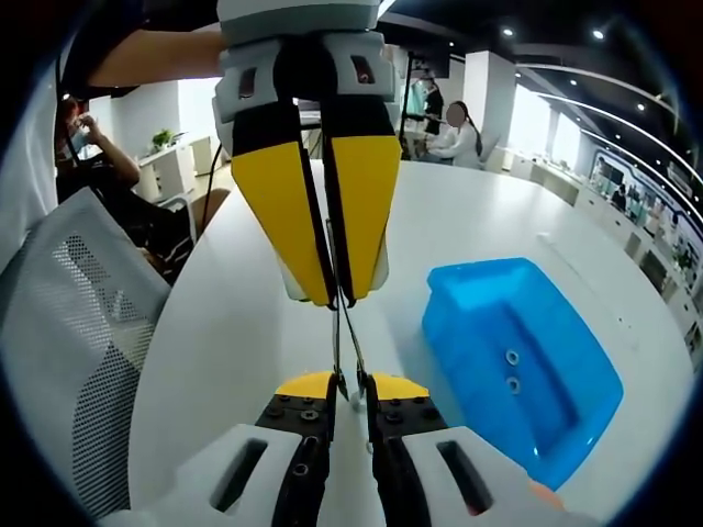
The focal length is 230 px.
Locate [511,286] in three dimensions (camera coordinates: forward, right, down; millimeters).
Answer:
(188, 152, 16)

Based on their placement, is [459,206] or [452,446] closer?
[452,446]

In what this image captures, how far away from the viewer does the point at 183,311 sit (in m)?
0.176

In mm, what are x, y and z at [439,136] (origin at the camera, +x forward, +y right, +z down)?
(1810, 801, -1233)

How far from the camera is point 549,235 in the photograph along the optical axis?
347mm

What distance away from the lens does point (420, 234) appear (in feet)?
0.989

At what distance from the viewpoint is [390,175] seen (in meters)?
0.062

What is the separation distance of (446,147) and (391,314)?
7.025 ft

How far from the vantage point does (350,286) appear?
0.063 meters

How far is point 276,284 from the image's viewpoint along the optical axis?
213mm

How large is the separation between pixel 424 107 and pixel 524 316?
1.847m

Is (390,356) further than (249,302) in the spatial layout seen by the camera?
No

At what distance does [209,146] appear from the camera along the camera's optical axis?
9.014 feet

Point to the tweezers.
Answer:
(355, 339)

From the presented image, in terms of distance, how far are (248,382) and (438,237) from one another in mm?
275

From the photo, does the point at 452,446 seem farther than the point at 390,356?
No

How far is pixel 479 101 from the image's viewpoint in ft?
8.882

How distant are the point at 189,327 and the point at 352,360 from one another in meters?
0.144
